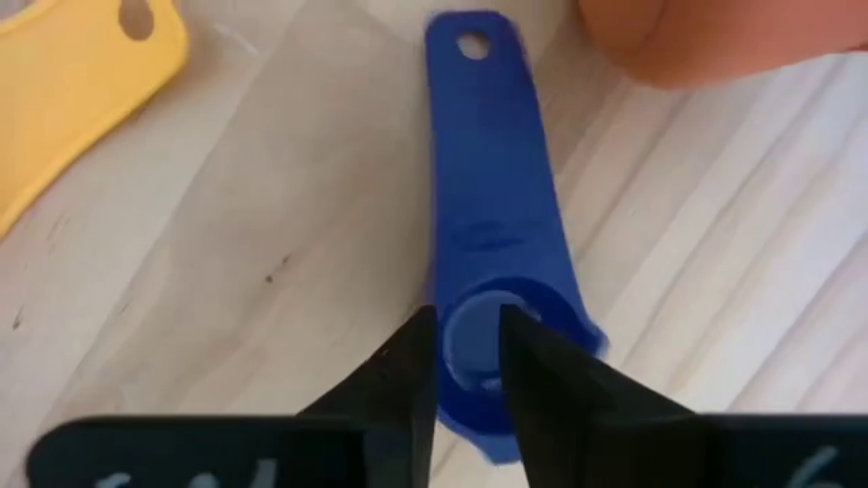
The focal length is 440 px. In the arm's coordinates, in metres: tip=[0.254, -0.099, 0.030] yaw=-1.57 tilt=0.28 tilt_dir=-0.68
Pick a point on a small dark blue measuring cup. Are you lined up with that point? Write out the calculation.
Small dark blue measuring cup: at (488, 189)
Where the gripper would land: (453, 300)
Offset right in the picture ≈ 0.010 m
Offset up in the picture ≈ 0.032 m
Picture right, in the arm's axes = (cos(yaw), sin(yaw)) = (cos(-1.57), sin(-1.57)) = (0.001, -1.000)
Picture up, in the arm's axes = (-sin(yaw), cos(yaw)) = (1.000, 0.001)
Move = offset right × picture right + offset up × picture up = 0.010 × (0.001, -1.000) + 0.032 × (1.000, 0.001) = (0.032, -0.010) m
Goal = tip + move = (0.254, -0.099) + (0.032, -0.010) = (0.286, -0.109) m
Distance to move = √(0.032² + (-0.010)²) = 0.034 m
Lined up (within 0.02 m)? 0.034 ≥ 0.02, so no
